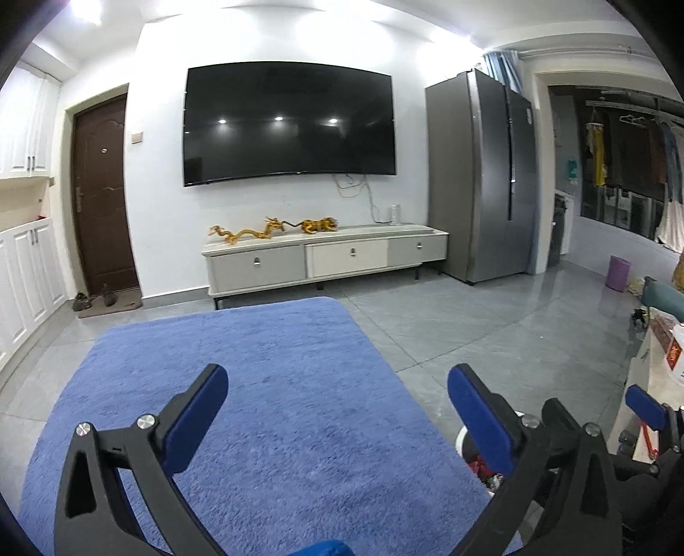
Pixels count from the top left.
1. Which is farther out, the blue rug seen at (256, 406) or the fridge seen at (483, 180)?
the fridge
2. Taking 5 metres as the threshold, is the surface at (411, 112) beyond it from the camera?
no
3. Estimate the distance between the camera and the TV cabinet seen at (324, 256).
1.70 metres
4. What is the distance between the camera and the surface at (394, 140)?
1.79 metres
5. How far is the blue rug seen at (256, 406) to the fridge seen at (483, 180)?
1.96 metres
